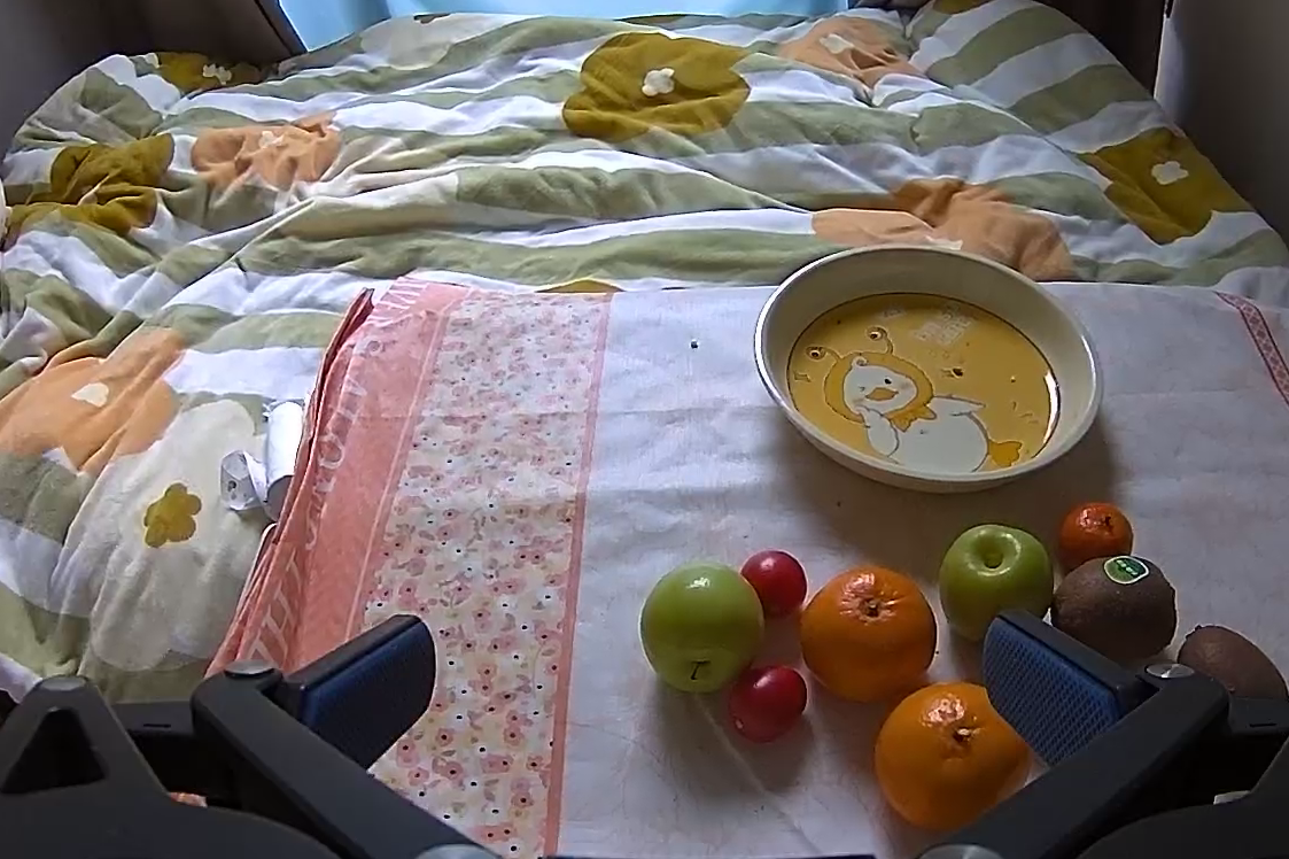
the depth move for the bowl located at [852, 275] to reach the kiwi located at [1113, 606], relative to the camera, is closer
With the bowl located at [852, 275] as the reference, the kiwi lies to the right in the picture.
the bowl located at [852, 275] is the destination; in depth from the camera, the green apple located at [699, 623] goes farther
Since the kiwi won't move, the green apple must go to the right in the image to meet it.
The kiwi, compared to the cloth located at [514, 462], appears on the right side in the image.
The cloth located at [514, 462] is the target; the vertical direction the green apple needs to travel in the image is up.
